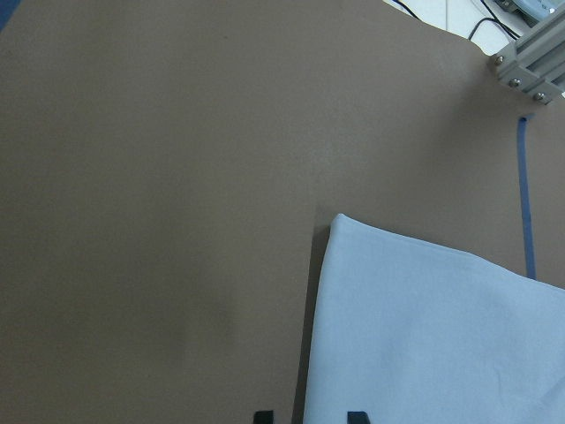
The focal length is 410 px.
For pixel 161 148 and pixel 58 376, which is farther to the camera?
pixel 161 148

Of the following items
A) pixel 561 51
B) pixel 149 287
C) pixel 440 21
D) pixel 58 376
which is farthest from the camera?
pixel 440 21

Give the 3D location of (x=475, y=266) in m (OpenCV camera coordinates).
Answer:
(0.143, 0.038, 0.304)

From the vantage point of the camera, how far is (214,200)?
24.2 cm

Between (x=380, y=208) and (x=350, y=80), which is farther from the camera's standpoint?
(x=350, y=80)

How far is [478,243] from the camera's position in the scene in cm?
31.4

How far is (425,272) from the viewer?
0.285m

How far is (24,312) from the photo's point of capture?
0.187m

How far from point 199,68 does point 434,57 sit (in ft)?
0.726

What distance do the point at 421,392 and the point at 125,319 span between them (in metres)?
0.179

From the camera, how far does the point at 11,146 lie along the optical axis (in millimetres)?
207

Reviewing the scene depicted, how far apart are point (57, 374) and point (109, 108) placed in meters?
0.142

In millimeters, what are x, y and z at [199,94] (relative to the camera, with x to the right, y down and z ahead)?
(-53, -76, 261)

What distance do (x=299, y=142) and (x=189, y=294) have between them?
126 mm

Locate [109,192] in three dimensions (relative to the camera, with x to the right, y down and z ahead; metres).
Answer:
(-0.092, -0.012, 0.220)

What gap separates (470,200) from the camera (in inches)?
12.86

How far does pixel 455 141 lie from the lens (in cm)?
34.3

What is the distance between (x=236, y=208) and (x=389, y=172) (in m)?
0.125

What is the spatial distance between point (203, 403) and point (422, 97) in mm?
285

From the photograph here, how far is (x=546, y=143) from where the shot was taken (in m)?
0.394

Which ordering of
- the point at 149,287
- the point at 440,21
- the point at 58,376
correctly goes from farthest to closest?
the point at 440,21, the point at 149,287, the point at 58,376

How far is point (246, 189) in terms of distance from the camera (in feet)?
0.828

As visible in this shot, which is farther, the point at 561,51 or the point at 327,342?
the point at 561,51
